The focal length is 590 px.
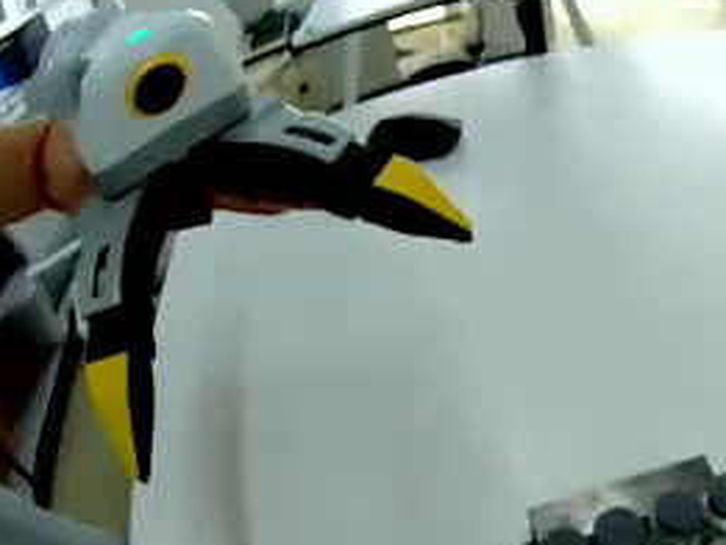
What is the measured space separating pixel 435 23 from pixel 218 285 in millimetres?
3496

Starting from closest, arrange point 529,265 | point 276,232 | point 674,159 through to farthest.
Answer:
point 529,265
point 674,159
point 276,232

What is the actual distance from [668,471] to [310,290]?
0.310 metres

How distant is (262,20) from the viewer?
3144 mm

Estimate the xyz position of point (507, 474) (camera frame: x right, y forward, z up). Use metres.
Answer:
(0.072, 0.280, -0.102)

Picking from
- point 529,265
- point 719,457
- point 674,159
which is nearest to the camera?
point 719,457

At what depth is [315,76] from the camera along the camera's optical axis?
308.8 centimetres

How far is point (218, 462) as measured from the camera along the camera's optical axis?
360 mm

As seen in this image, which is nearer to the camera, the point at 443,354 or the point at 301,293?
the point at 443,354

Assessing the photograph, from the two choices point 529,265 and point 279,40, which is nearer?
point 529,265

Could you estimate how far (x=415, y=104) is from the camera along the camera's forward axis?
2.244ft

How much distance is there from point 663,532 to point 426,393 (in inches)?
7.06

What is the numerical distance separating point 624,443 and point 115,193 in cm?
28.1

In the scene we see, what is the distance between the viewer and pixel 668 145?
47.5 centimetres

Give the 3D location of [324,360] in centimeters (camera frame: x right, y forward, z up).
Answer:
(-2.6, 39.4, -5.6)

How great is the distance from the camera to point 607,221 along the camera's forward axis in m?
0.412

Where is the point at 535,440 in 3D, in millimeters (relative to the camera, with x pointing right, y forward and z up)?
(89, 289, -88)

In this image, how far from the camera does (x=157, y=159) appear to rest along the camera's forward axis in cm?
25.6

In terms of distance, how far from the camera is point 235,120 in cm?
27.1

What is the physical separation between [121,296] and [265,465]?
0.158 m

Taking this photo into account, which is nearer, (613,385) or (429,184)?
(429,184)

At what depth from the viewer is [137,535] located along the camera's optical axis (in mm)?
343

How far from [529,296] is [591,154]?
0.628 feet
